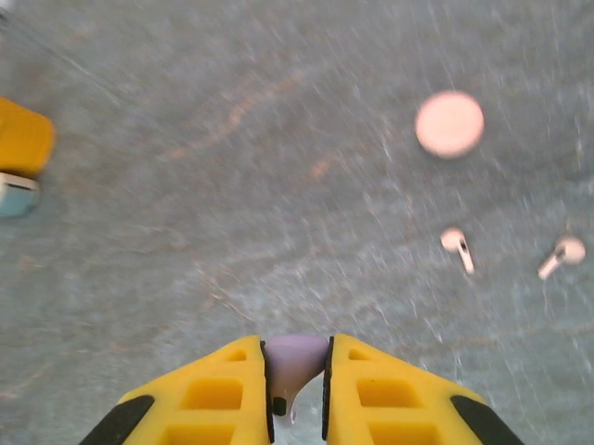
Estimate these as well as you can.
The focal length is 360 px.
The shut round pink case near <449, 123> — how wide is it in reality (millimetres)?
Close to 50 mm.
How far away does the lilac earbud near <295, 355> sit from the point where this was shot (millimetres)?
The camera is 83 mm from the lilac earbud near <295, 355>.
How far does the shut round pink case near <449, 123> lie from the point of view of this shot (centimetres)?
Looks like 27.4 cm.
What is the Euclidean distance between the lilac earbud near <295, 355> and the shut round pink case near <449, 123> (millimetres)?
Close to 246 mm.
